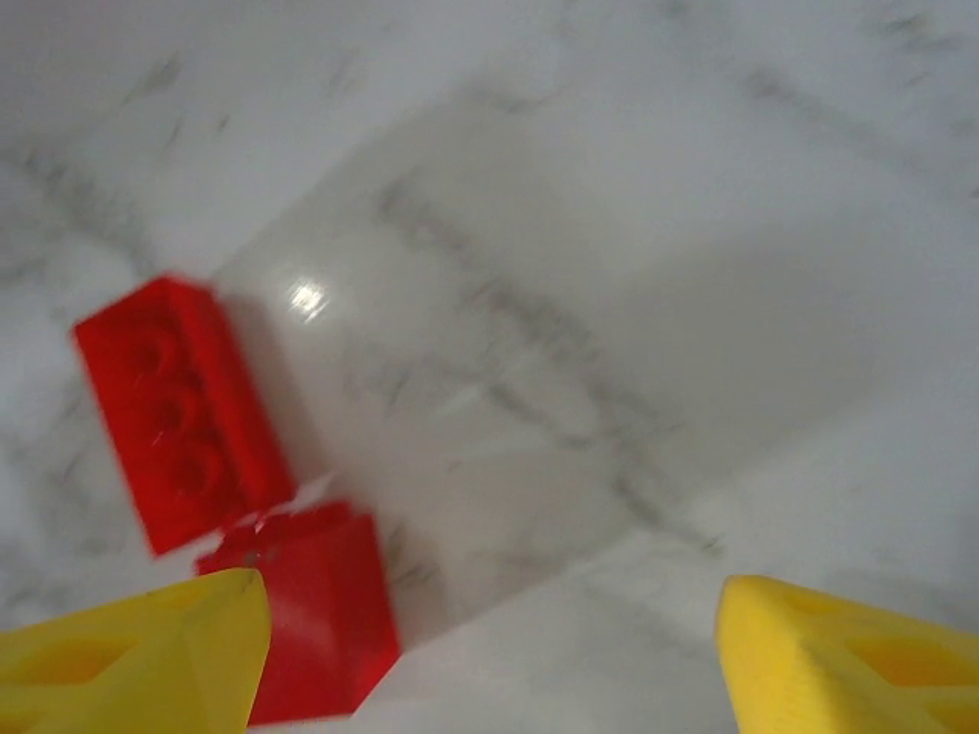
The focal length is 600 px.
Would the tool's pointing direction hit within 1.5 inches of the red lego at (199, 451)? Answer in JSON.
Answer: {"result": false}
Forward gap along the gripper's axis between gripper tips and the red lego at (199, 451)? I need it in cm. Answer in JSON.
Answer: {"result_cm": 5.3}
